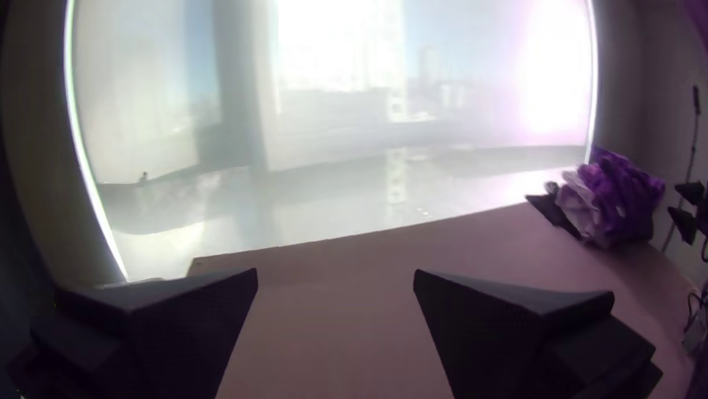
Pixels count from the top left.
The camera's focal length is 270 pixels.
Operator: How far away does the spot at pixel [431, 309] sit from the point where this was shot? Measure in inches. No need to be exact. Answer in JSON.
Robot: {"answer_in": 4}
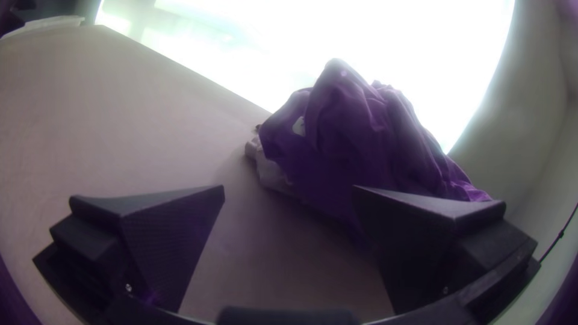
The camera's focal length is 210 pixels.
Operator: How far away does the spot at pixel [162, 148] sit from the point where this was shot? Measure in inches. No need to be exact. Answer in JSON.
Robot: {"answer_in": 10}
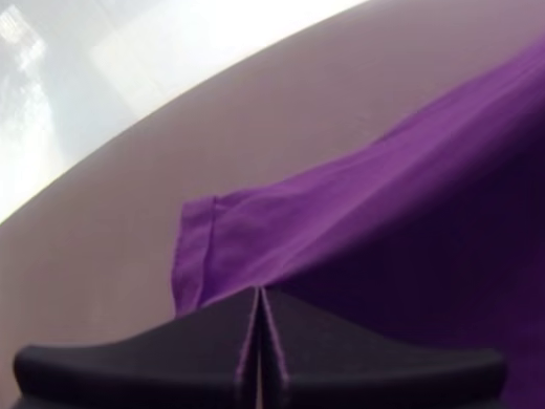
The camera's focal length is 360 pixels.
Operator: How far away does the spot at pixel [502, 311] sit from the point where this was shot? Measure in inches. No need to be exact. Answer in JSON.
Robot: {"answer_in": 7}
